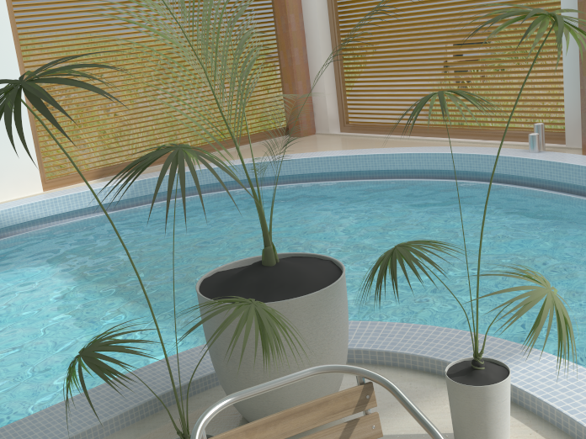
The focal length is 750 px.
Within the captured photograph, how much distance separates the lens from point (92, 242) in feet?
25.7

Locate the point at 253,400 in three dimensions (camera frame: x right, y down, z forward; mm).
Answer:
(-168, 762, 3159)

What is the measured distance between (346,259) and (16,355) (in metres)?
2.69

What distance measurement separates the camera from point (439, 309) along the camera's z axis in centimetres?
502

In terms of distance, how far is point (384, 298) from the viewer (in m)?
5.34

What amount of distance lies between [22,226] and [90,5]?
129 inches

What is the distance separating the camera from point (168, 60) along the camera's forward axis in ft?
54.0

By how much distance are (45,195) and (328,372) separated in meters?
7.40

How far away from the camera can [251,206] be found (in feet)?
28.1

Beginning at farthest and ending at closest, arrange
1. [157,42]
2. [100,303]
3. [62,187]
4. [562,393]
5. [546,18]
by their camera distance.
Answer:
1. [157,42]
2. [62,187]
3. [100,303]
4. [562,393]
5. [546,18]

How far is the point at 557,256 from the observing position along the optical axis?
5.77 metres

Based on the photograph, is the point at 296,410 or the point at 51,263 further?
the point at 51,263

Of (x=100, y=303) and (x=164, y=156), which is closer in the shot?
(x=100, y=303)

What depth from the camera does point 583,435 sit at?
115 inches

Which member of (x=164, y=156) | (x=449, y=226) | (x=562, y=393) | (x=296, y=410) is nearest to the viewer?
(x=296, y=410)

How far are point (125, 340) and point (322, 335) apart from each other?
3.05 ft

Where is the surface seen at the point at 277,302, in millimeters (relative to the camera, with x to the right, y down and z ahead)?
(-62, 329, 2975)

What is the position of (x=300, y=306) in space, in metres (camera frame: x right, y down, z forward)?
(0.03, 0.35, 3.01)

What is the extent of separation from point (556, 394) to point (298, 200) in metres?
5.60

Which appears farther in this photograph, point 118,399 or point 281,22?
point 281,22

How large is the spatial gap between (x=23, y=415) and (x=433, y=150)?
5.83 m

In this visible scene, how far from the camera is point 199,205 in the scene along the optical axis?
893 cm

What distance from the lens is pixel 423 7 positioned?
33.0ft
